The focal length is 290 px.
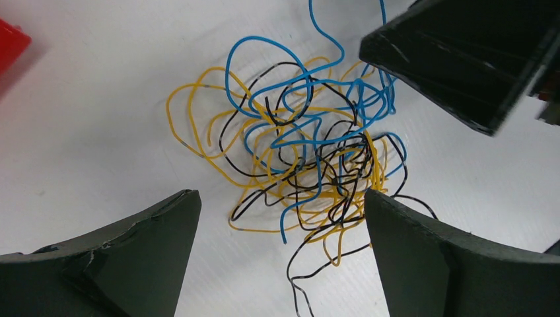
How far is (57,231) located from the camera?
0.578ft

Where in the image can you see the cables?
[344,165]

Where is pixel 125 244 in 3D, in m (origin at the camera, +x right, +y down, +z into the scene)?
(-0.045, 0.024, 0.081)

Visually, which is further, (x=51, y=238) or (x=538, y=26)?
(x=51, y=238)

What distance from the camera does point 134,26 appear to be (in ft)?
0.553

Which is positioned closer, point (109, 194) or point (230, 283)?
point (109, 194)

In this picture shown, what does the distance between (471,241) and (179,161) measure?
163 mm

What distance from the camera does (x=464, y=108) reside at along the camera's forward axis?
124 mm

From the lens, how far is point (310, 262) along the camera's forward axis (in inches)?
8.74

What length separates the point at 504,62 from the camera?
0.361 feet

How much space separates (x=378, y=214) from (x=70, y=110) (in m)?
0.181

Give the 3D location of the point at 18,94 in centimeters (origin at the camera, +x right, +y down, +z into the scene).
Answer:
(-15.0, -3.8, 16.0)

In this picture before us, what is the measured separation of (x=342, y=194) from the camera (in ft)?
0.707

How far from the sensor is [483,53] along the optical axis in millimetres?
114

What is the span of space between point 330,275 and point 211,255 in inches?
3.75

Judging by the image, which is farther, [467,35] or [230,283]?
[230,283]

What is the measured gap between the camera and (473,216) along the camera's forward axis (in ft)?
0.832

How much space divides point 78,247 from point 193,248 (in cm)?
13.1
